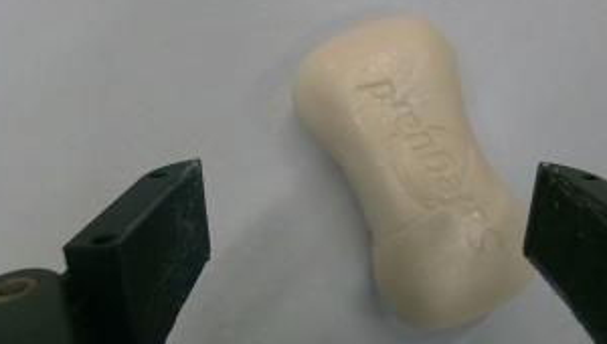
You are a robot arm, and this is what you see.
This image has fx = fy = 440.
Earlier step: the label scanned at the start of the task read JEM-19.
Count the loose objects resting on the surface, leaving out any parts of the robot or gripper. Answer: one
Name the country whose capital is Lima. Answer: Peru
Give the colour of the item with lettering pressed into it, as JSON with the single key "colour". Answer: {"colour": "cream"}
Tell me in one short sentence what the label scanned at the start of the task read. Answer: The label read JEM-19.
The pale blue table near (63, 55) is how far from the camera? Use a full sentence. Answer: Measured from the camera, the pale blue table near (63, 55) is 159mm away.
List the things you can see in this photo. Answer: soap bar, two gripper jaws, pale surface
